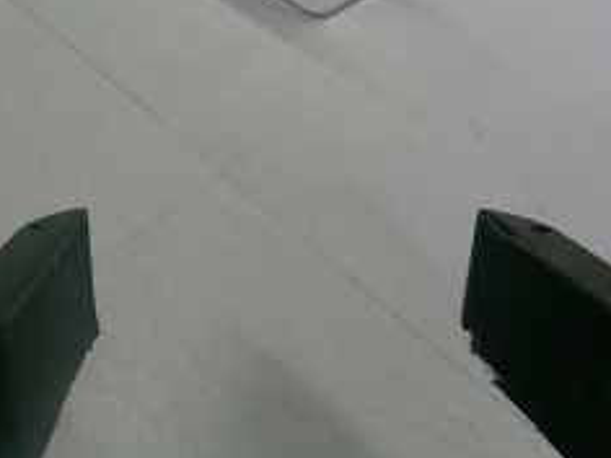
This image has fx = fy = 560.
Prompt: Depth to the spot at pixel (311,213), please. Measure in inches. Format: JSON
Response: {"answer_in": 7.2}

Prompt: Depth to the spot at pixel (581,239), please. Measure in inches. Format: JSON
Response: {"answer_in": 7.8}

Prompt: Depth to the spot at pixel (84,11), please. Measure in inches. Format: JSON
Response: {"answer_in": 8.6}

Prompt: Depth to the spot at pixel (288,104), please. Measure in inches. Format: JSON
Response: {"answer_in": 8.2}

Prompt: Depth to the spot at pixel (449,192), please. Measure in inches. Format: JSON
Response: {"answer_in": 7.8}

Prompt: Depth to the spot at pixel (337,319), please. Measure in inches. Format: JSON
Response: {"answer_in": 6.4}

